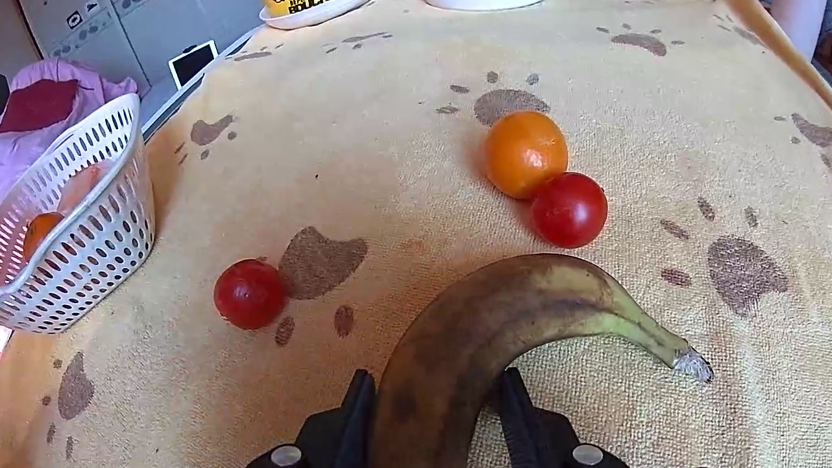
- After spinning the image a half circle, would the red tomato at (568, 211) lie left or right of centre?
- left
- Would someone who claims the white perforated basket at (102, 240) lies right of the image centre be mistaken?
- yes
